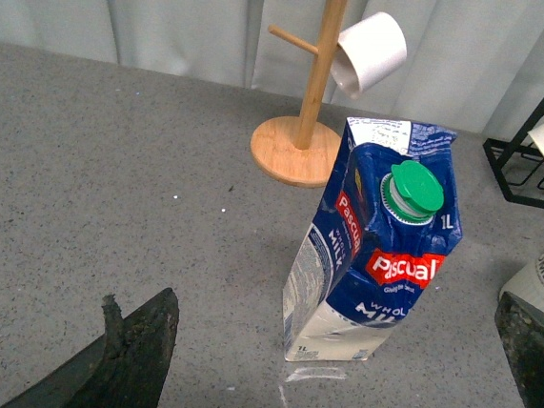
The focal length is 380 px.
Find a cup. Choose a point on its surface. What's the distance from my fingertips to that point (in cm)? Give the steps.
Where the fingertips would meet: at (336, 303), depth ≈ 10.2 cm
Cup: at (372, 50), depth ≈ 39.6 cm
Ahead = object depth - fingertip depth = 39.6 - 10.2 = 29.4 cm
Right of the fingertips ≈ 6.7 cm
Down from the fingertips ≈ -21.2 cm
Total distance = sqrt(ahead^2 + right^2 + down^2) = sqrt(29.4^2 + 6.7^2 + (-21.2)^2) = 36.9 cm
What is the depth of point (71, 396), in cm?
6.2
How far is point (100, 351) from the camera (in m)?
0.07
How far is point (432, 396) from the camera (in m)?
0.33
